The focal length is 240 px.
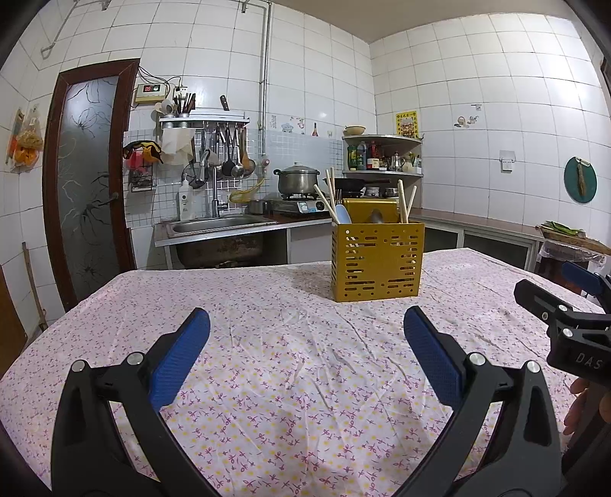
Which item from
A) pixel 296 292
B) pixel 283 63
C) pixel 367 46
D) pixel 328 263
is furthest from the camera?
pixel 367 46

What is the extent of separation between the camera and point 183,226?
112.2cm

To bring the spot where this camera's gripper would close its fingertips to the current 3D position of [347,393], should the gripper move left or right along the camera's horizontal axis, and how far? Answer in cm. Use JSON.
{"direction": "right", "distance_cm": 4.1}

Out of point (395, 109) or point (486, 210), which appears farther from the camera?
point (395, 109)

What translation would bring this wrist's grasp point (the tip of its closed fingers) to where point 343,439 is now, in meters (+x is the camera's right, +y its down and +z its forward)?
(0.031, 0.120, 0.007)

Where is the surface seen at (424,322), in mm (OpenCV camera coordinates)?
(52, 35, 91)

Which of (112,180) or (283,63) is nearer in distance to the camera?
(112,180)

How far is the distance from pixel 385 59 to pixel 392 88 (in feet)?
1.30

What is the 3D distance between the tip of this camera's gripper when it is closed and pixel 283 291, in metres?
0.29

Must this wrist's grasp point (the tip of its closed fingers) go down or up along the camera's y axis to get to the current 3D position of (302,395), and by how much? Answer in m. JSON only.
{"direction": "down", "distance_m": 0.108}

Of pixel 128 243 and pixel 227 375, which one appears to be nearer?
pixel 227 375

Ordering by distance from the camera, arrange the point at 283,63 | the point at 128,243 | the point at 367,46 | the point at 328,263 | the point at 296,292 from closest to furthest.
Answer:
1. the point at 296,292
2. the point at 328,263
3. the point at 128,243
4. the point at 283,63
5. the point at 367,46

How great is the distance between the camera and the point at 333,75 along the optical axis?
1778mm

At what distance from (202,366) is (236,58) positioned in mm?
1853

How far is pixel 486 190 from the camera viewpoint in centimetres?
145.3

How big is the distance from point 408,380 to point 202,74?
178.9 cm

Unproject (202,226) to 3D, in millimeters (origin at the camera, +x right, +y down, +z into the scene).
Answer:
(-568, -97, 1217)

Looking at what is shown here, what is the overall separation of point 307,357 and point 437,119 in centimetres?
222.6

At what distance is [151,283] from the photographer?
422 mm

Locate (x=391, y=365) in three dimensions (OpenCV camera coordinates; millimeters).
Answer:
(95, 133, 221)

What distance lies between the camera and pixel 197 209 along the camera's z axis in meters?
1.36

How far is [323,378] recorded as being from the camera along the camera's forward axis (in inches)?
8.31

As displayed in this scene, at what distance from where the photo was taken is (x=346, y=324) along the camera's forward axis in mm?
309

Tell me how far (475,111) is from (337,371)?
7.101ft

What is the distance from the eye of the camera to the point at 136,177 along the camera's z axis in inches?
38.28

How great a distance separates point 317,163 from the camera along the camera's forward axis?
1.87 metres

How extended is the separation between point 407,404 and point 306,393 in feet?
0.32
